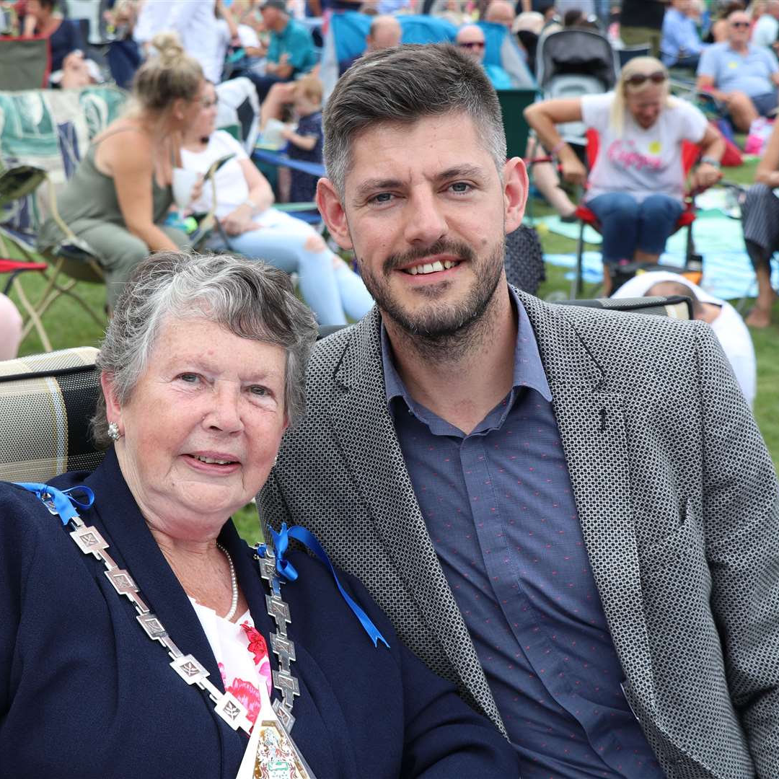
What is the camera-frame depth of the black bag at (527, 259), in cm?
554.7
